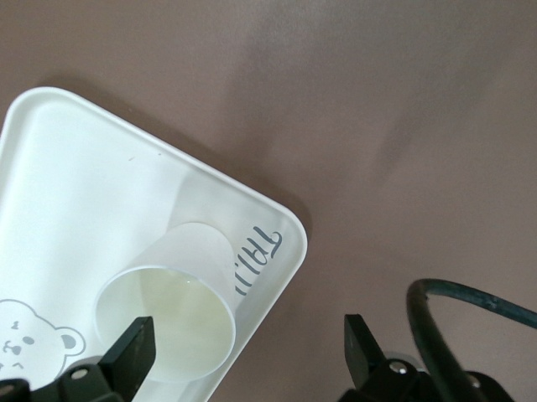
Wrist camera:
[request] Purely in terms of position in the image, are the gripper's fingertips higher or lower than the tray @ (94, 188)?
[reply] Lower
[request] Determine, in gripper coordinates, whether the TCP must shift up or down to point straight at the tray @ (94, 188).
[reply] Up
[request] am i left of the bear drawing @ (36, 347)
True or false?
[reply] False
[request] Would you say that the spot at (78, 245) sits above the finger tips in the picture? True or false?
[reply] True
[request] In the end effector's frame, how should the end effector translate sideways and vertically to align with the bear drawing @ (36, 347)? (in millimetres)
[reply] 195 millimetres left; 83 millimetres down
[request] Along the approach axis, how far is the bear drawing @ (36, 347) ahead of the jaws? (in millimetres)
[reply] About 114 millimetres
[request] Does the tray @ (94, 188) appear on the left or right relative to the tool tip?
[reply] Left
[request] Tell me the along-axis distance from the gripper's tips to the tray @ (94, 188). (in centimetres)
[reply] About 7.8 centimetres
